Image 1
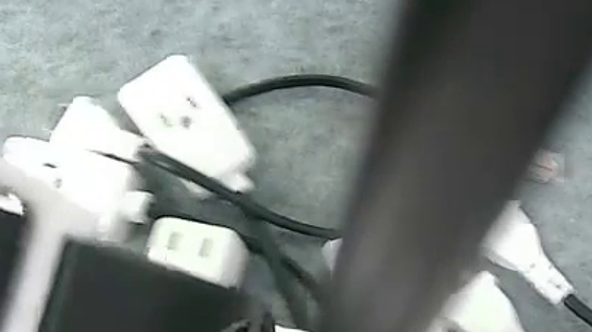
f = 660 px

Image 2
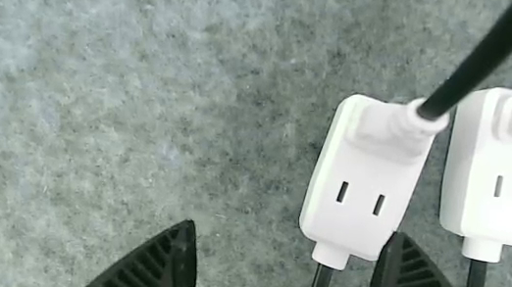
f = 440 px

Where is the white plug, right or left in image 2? Right.
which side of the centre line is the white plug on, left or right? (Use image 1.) Left.
